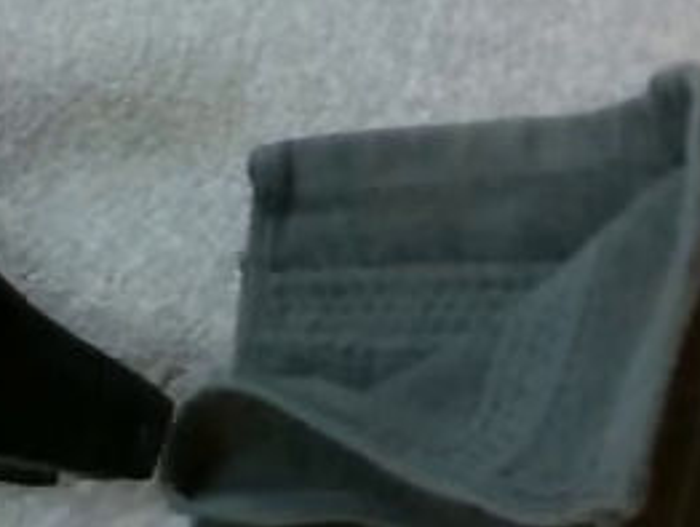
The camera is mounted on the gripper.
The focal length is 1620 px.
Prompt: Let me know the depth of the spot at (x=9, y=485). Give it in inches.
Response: Somewhere near 18.3 in.

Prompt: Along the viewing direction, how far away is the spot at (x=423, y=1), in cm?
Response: Estimated at 48.2 cm.

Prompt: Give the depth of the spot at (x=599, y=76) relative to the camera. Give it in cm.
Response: The spot at (x=599, y=76) sits about 45.3 cm away.

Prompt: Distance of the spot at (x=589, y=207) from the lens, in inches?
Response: That's 17.0 in.

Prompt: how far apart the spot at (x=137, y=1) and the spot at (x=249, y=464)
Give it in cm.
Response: Roughly 16.7 cm.

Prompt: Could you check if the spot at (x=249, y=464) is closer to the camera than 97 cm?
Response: yes

